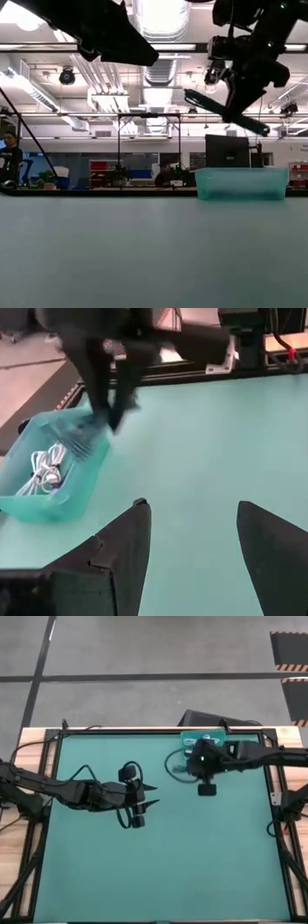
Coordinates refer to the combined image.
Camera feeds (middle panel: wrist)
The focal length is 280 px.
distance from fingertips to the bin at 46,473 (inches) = 14.8
